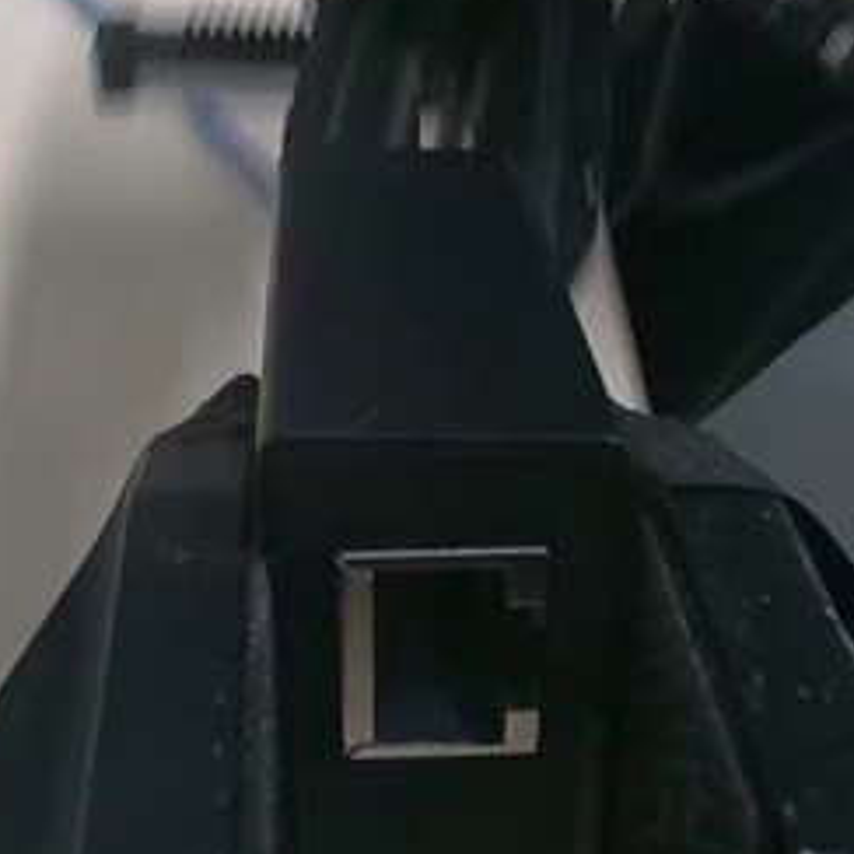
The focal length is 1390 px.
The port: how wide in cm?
1.1 centimeters
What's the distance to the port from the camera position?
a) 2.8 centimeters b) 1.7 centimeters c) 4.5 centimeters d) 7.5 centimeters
d
